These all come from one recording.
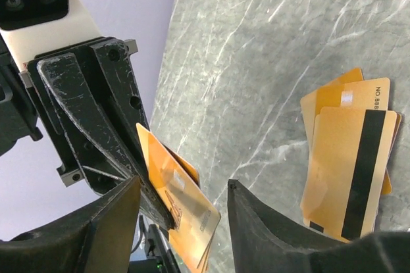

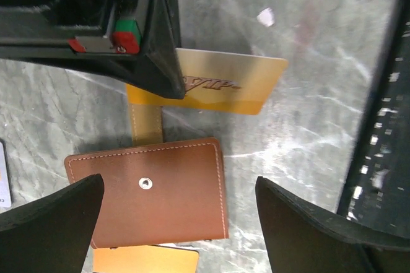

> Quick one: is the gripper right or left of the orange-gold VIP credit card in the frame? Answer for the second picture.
Right.
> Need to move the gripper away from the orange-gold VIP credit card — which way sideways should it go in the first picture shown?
Left.
